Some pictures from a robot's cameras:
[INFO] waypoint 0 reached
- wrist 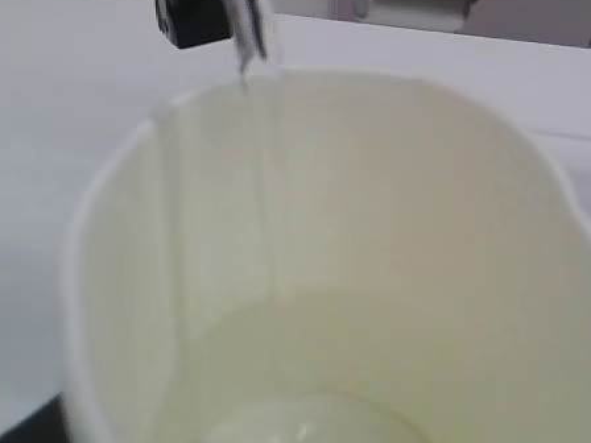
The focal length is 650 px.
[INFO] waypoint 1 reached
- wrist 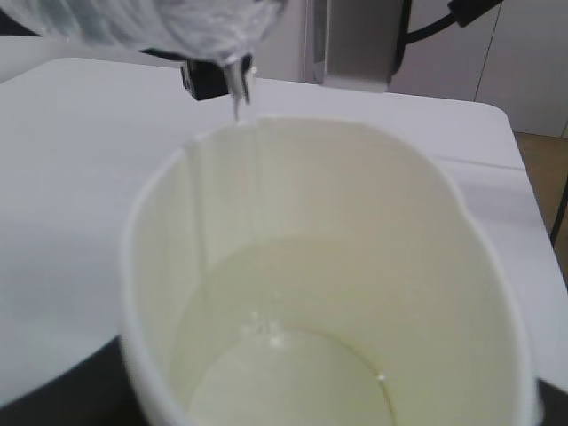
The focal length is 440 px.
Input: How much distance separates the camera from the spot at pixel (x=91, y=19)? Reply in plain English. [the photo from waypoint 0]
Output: The estimated depth of the spot at pixel (x=91, y=19) from the camera is 0.512 metres.
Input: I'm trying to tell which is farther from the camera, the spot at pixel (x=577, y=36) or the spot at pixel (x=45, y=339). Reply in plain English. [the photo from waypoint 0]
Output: Seen from the camera, of the spot at pixel (x=577, y=36) and the spot at pixel (x=45, y=339) the further one is the spot at pixel (x=577, y=36).
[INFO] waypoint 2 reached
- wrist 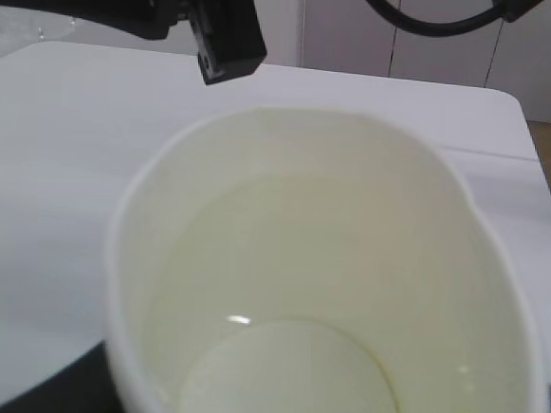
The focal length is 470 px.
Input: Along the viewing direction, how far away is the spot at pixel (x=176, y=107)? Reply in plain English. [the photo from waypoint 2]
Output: Along the camera's viewing axis, the spot at pixel (x=176, y=107) is 0.433 metres out.
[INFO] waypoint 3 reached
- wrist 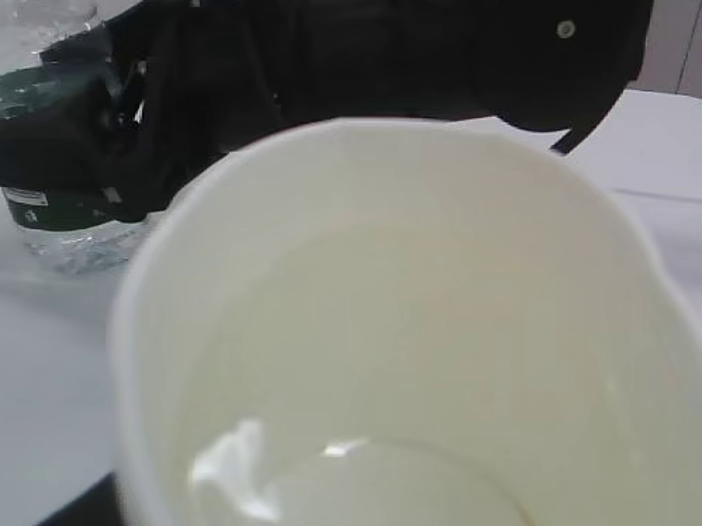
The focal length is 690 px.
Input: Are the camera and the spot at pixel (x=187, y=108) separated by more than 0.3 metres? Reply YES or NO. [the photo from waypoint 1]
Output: YES
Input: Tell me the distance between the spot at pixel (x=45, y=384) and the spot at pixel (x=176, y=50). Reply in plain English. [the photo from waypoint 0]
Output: The real-world distance between the spot at pixel (x=45, y=384) and the spot at pixel (x=176, y=50) is approximately 0.290 metres.
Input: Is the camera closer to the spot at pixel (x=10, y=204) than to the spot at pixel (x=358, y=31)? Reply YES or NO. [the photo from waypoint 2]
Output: YES
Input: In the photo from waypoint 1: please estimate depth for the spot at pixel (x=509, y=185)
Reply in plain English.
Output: In camera coordinates, the spot at pixel (x=509, y=185) has a depth of 0.348 metres.
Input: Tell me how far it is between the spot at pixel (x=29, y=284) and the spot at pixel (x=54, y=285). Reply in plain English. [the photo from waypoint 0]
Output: The segment joining the spot at pixel (x=29, y=284) and the spot at pixel (x=54, y=285) has a length of 0.010 metres.
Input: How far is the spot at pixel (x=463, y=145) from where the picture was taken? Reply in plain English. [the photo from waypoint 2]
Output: The camera sees the spot at pixel (x=463, y=145) at a depth of 0.380 metres.
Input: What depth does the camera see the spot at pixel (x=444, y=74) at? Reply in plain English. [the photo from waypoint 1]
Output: The spot at pixel (x=444, y=74) appears at a camera distance of 1.823 metres.
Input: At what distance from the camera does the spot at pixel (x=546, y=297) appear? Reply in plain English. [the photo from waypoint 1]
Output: The camera is separated from the spot at pixel (x=546, y=297) by 0.254 metres.
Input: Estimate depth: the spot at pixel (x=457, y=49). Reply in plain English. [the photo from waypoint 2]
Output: The estimated depth of the spot at pixel (x=457, y=49) from the camera is 1.773 metres.
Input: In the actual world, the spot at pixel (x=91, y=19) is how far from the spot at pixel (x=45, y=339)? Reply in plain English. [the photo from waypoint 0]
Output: The spot at pixel (x=45, y=339) lies at a distance from the spot at pixel (x=91, y=19) of about 0.337 metres.
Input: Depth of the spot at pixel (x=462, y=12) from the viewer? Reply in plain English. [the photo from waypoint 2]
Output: From where the picture was taken, the spot at pixel (x=462, y=12) is about 1.680 metres away.
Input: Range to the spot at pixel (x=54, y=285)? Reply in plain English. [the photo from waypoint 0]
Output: The range from the camera to the spot at pixel (x=54, y=285) is 0.276 metres.
